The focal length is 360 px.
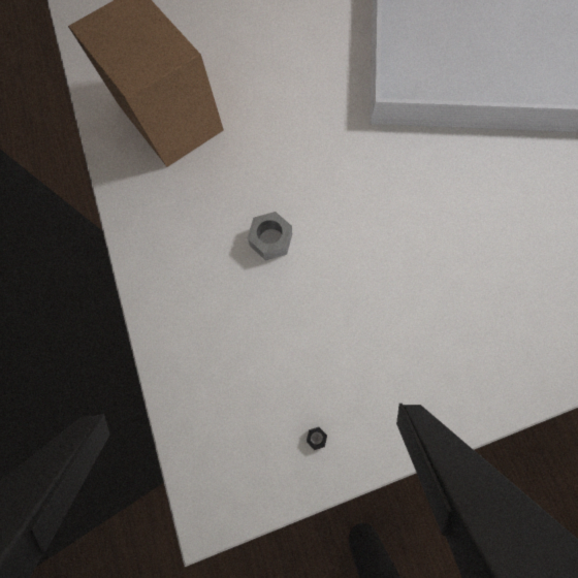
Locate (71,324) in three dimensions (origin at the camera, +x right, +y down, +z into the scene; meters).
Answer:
(-0.547, 0.090, 0.914)

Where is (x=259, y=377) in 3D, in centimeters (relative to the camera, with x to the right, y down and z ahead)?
(-2.7, 8.0, 32.9)

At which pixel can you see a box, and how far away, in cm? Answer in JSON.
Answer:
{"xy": [152, 75], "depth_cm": 30.6}

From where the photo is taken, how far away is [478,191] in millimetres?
372

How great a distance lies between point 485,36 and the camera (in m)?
0.422

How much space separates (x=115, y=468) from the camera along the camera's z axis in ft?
2.876

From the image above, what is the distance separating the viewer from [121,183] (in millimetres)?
389

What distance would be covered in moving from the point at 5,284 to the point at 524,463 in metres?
1.454

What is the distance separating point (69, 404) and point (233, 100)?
2.405 ft

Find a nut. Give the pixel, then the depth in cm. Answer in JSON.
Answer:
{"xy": [266, 225], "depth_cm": 35.9}

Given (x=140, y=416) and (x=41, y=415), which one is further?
(x=140, y=416)

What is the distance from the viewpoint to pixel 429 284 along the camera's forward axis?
34.7 centimetres

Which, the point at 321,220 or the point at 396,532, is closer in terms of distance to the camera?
the point at 321,220

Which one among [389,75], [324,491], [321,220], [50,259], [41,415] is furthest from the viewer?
[50,259]

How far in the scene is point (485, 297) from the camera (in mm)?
342

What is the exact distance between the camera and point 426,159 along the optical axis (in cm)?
38.4

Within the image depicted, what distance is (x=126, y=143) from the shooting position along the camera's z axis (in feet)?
1.321

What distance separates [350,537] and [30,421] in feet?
2.939

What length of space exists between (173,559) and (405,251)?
1.194 metres
